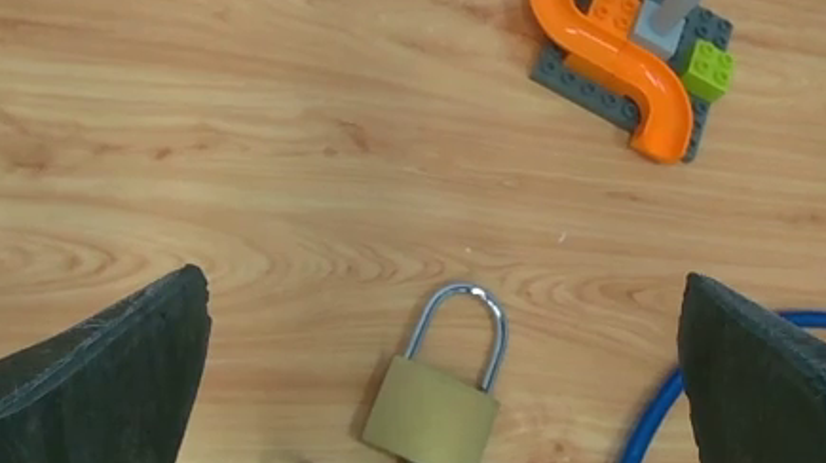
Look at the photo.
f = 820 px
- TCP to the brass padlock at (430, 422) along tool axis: 102 millimetres
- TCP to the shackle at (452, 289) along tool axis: 182 millimetres
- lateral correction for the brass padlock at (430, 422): left: 9 millimetres
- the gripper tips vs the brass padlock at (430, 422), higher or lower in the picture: higher
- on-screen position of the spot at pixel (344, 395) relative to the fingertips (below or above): below
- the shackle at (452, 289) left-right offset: right: 4 millimetres
